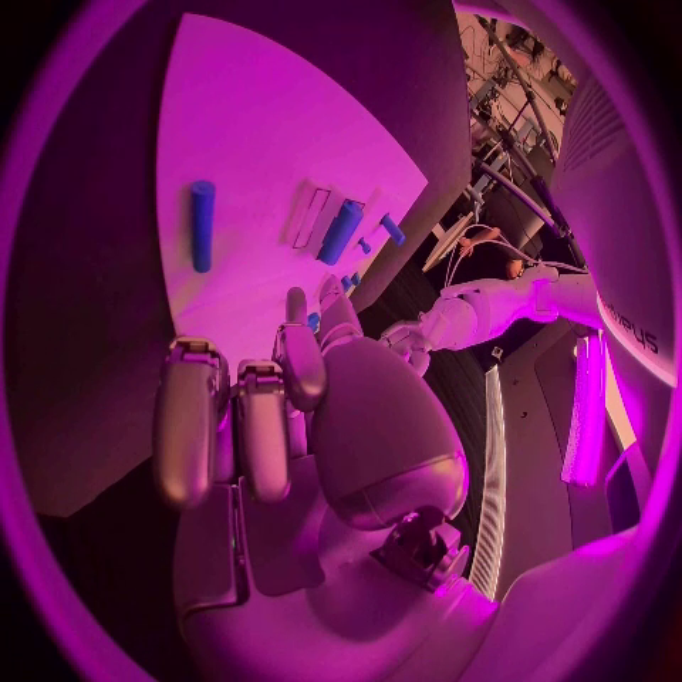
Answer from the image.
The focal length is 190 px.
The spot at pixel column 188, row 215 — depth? It's roughly 86 mm from the lens.
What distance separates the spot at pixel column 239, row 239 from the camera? Approximately 130 mm.
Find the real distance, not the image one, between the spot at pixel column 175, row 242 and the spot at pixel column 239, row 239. My estimate is 50 mm.
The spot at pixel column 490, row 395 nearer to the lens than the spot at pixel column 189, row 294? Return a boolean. false
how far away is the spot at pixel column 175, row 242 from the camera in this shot The camera is 90 mm from the spot at pixel column 175, row 242.
